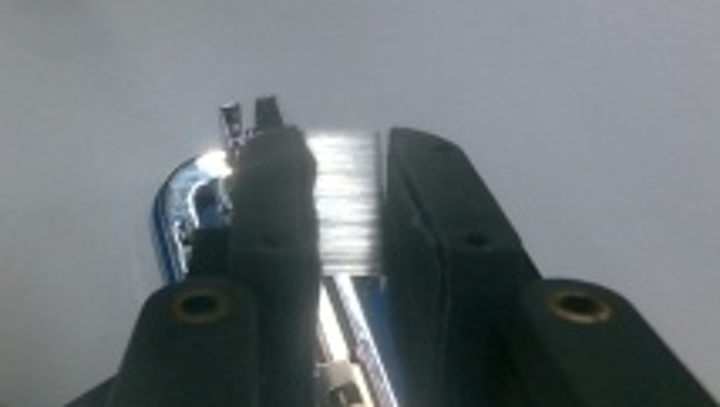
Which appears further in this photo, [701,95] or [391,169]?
[701,95]

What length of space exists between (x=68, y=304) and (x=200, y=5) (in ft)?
0.375

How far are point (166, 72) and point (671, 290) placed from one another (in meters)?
0.161

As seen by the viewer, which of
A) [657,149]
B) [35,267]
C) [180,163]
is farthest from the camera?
[657,149]

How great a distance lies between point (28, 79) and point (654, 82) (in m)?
0.203

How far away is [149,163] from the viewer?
0.694 feet

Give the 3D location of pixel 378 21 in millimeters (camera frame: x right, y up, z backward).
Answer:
(6, 63, -250)

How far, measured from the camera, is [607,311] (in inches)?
2.85

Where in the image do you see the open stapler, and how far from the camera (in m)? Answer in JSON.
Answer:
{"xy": [190, 203], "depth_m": 0.187}

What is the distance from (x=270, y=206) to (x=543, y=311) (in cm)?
3.1

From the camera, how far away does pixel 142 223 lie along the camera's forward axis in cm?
20.1

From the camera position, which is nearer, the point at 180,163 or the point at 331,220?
the point at 331,220

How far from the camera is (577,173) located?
8.88 inches

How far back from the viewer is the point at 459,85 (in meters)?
0.238

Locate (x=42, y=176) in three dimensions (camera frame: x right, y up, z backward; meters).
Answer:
(-0.093, 0.008, -0.205)

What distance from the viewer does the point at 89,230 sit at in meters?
0.198

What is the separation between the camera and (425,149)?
98 millimetres

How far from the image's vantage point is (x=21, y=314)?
0.184m
